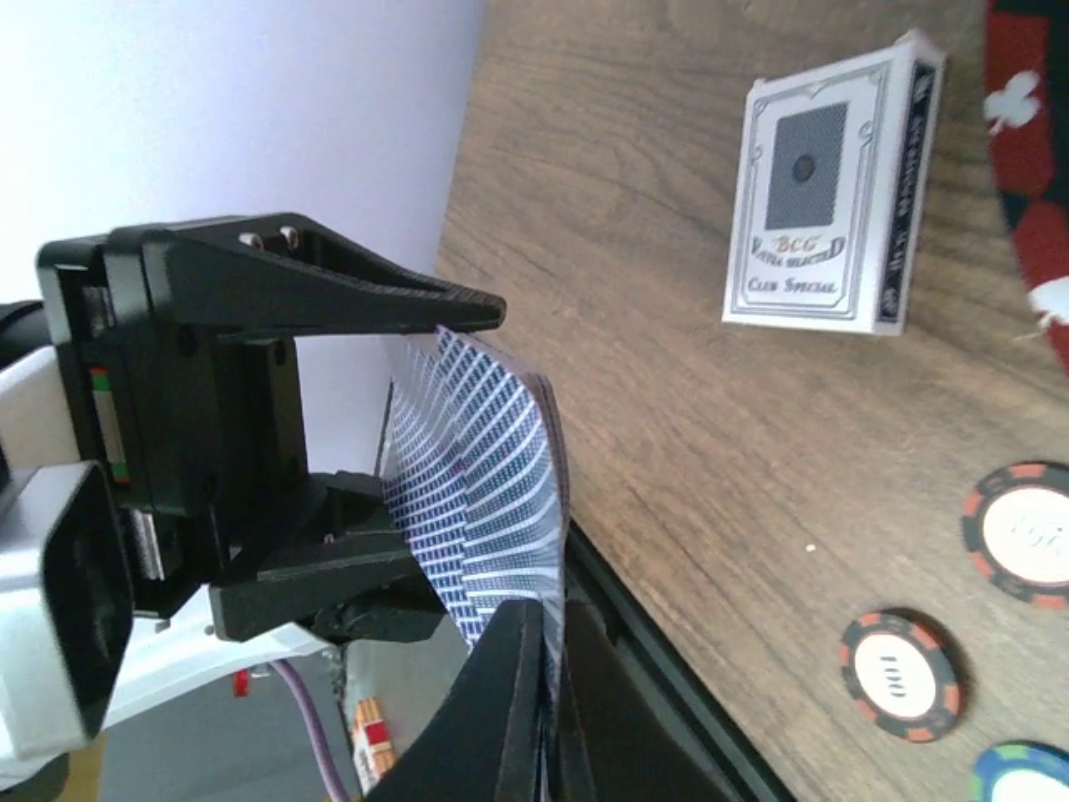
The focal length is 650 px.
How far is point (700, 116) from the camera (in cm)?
29.7
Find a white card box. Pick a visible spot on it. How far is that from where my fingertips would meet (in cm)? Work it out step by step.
Where the fingertips would meet: pixel (541, 636), depth ≈ 9.5 cm
White card box: pixel (837, 134), depth ≈ 21.5 cm
Forward = object depth - fingertip depth = 21.5 - 9.5 = 12.0 cm
Right of the fingertips ≈ 10.1 cm
Down from the fingertips ≈ -12.3 cm
Distance = √(forward² + right² + down²) = √(12.0² + 10.1² + (-12.3)²) = 19.9 cm
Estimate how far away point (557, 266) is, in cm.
40.2
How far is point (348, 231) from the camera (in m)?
0.58
